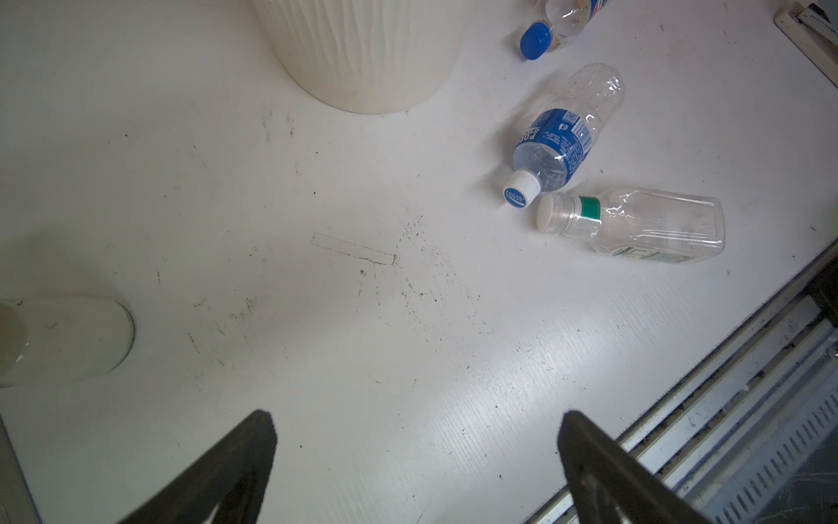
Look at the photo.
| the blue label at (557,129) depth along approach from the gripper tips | 0.237 m |
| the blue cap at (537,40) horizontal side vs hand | right |
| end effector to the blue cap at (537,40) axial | 0.334 m |
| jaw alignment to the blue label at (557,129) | right 0.135 m, then up 0.068 m |
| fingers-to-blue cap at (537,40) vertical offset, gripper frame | up 0.148 m |
